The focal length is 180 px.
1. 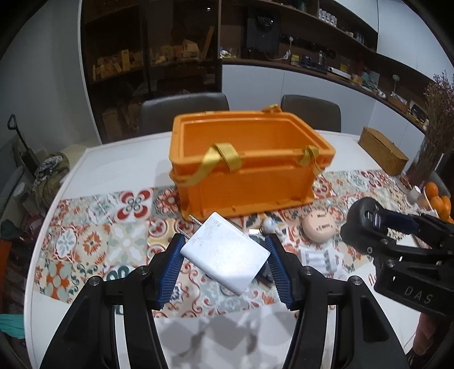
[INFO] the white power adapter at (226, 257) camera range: 9.8 centimetres
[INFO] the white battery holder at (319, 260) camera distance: 27.0 centimetres
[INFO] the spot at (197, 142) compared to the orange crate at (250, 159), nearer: The orange crate at (250, 159)
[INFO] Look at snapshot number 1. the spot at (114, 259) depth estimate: 26.5 centimetres
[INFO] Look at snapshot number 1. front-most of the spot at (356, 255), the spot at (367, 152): The spot at (356, 255)
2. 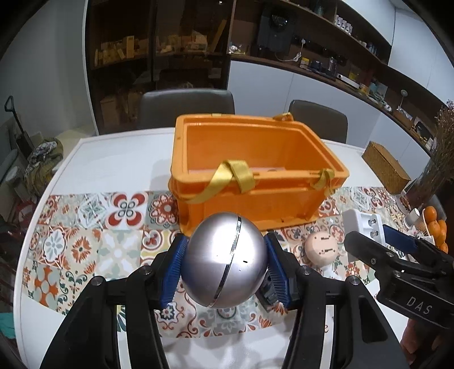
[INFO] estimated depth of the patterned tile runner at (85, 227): 27.7 centimetres
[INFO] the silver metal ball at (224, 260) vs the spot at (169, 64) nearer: The silver metal ball at (224, 260)
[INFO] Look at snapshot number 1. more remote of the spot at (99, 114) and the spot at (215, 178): The spot at (99, 114)
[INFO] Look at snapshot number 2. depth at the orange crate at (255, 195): 24.6 centimetres
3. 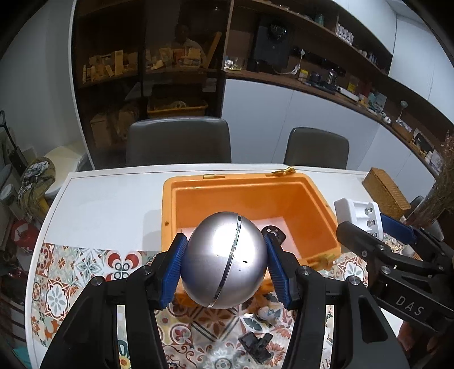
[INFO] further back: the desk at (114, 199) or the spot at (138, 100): The spot at (138, 100)
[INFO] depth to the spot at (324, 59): 97.3 centimetres
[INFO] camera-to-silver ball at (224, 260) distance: 9.1 centimetres
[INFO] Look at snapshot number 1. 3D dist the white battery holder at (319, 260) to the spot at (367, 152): 66.9 centimetres
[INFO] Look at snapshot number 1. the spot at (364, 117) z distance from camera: 117.6 centimetres
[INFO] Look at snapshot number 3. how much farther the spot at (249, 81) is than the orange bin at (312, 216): 41.6 centimetres
